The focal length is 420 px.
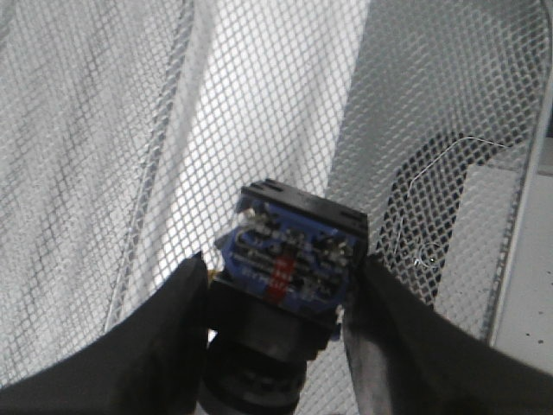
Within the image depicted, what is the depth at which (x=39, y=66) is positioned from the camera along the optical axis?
245 millimetres

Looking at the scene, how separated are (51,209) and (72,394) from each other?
0.21 metres

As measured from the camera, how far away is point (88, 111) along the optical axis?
247mm

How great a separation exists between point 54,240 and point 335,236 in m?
0.20

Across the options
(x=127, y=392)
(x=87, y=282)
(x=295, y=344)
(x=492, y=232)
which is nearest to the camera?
(x=127, y=392)

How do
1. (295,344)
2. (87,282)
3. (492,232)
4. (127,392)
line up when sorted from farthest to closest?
(87,282) → (492,232) → (295,344) → (127,392)

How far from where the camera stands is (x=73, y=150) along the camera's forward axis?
0.807ft

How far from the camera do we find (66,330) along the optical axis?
241 millimetres

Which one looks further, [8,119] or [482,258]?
[8,119]

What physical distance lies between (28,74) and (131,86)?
0.06 m

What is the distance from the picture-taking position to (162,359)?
78mm

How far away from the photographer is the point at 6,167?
0.25 meters

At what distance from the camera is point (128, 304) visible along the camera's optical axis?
247 mm

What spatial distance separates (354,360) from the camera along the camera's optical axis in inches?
4.26

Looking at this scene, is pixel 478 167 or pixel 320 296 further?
pixel 478 167

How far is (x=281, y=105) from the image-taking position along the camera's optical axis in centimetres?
25.8

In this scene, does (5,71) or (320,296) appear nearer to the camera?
(320,296)

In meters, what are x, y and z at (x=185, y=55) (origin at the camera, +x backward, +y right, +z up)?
(-0.254, -0.055, 0.079)

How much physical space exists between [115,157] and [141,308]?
0.18 meters

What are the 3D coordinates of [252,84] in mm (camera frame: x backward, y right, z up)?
(-258, -15, 63)

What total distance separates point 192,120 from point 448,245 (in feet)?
0.53

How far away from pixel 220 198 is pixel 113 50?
4.13 inches

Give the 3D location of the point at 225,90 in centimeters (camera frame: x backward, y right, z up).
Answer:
(-25.8, -3.2, 6.0)
